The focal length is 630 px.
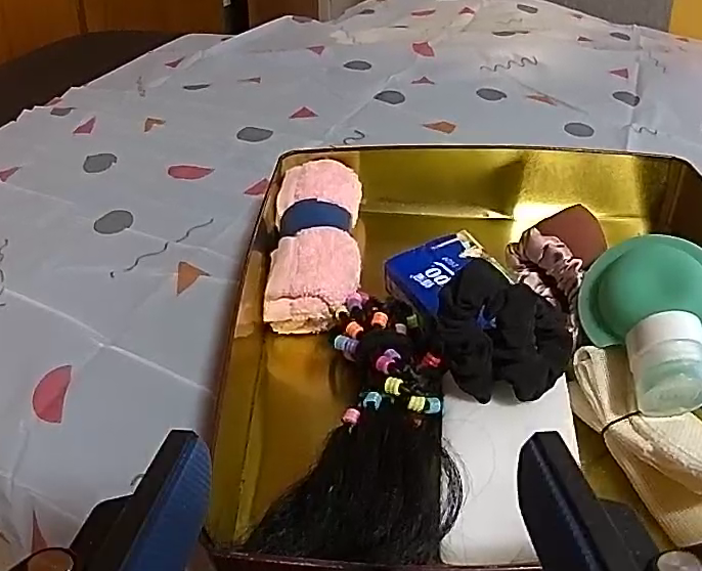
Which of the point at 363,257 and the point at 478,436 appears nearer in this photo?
the point at 478,436

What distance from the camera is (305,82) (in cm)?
60.7

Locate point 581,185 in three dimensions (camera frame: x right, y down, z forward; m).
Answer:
(0.154, -0.066, 0.397)

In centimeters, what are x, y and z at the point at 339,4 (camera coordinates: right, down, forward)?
(-3.3, -73.9, 154.2)

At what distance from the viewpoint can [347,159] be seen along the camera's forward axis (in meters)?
0.40

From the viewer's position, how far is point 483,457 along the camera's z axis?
0.806 ft

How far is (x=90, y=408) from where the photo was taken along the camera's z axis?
289 millimetres

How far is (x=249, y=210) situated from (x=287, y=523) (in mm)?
259

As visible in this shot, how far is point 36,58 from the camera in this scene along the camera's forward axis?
749 millimetres

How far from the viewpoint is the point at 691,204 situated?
370 millimetres

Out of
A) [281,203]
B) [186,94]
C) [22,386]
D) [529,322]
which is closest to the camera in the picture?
[529,322]

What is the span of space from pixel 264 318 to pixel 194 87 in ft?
1.26

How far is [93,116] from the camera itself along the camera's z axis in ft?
1.87

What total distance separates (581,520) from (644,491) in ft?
0.61

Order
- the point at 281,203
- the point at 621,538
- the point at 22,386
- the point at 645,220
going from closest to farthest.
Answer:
the point at 621,538 < the point at 22,386 < the point at 281,203 < the point at 645,220

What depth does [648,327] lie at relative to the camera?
247mm

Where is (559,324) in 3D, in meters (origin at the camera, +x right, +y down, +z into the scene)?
(0.089, 0.017, 0.260)

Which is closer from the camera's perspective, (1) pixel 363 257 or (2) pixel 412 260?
(2) pixel 412 260

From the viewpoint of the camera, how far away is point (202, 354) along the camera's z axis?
319 mm

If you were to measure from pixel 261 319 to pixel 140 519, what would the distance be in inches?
9.11

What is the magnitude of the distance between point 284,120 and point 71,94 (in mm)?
271

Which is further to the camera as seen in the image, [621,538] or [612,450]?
[612,450]

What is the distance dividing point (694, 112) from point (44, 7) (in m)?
0.91
